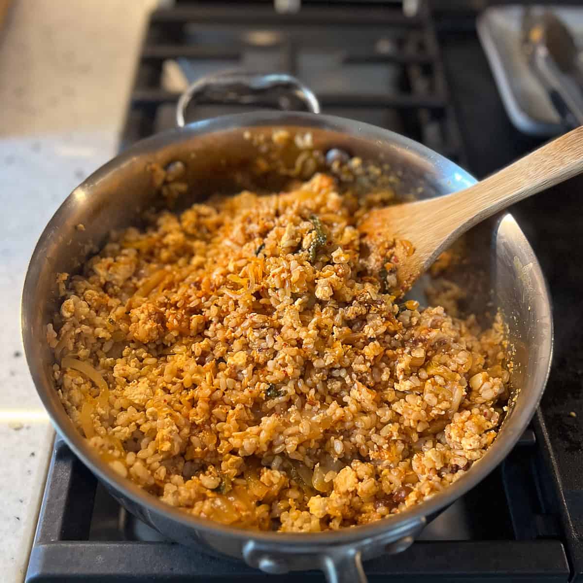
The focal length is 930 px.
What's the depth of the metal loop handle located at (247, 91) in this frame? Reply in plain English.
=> I'd estimate 66.6 cm.
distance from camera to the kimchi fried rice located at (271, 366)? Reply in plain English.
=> Roughly 51.0 cm.
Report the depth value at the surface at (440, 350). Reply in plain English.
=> Its depth is about 53.4 cm.
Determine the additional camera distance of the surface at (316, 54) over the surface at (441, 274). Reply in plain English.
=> Around 18.3 cm deeper.
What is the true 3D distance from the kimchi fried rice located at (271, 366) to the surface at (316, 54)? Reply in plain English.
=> 37.8 cm
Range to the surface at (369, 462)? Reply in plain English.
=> The camera is 50.3 cm from the surface at (369, 462).
